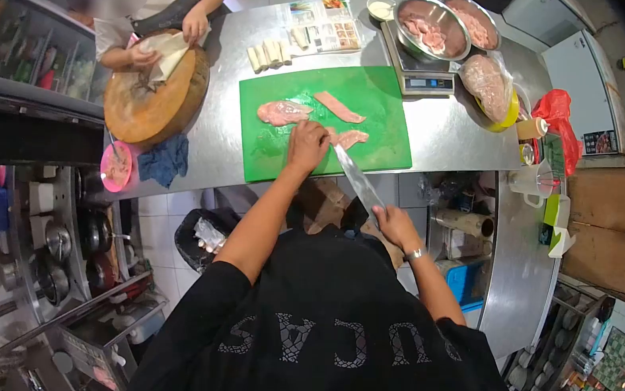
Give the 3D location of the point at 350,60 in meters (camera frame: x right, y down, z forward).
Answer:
(0.113, -0.383, 0.614)

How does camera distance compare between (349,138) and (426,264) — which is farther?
(349,138)

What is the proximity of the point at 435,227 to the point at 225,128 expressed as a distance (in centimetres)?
121.3

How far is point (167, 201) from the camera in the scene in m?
1.455

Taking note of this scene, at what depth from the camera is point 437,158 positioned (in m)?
0.598

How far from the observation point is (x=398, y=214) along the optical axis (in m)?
0.526

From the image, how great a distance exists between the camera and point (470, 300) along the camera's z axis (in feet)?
3.441

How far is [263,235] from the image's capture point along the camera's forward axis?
0.425 m

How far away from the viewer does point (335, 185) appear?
1.430m

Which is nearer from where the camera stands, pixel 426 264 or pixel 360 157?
pixel 426 264

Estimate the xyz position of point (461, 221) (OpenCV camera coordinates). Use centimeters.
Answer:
(72.6, 11.2, 102.4)

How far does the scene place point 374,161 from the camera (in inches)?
23.69

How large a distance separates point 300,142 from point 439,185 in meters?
1.033

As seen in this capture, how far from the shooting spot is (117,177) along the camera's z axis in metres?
0.612

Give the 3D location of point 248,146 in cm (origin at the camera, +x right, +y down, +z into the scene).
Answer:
(-16.4, -12.8, 61.5)

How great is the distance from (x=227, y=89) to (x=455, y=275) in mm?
1303

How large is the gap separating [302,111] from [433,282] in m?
0.507

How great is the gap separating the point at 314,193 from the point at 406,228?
0.964m

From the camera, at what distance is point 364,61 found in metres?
0.608

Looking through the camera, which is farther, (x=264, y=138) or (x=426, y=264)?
(x=264, y=138)

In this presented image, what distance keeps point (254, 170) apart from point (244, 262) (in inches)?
11.28
